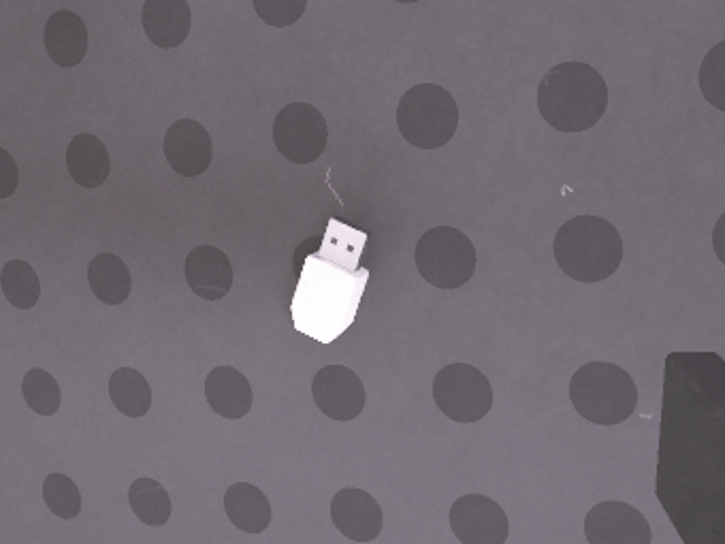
[request] camera to point <103, 483> longer than camera to the USB stick near <331, 282>? Answer in JSON.
[reply] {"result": true}
[request] is point <587, 423> closer than 11 cm to the camera
Answer in JSON.
[reply] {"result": false}
[request] distance the USB stick near <331, 282> and point <453, 421>
(in cm) Answer in JSON.
[reply] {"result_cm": 5.3}
[request] Point <453, 421> is how far from the camera? (in cm) Answer in JSON.
[reply] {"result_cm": 25.3}
[request] Could you figure out which of point <26, 457> and point <585, 521> is farther away? Answer in JSON.
[reply] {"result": "point <26, 457>"}
[request] i need the depth for point <22, 449>
(in cm) Answer in JSON.
[reply] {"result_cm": 32.5}
[request] How far away from the viewer does point <86, 425> sit? (in cm) Answer in JSON.
[reply] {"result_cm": 31.0}
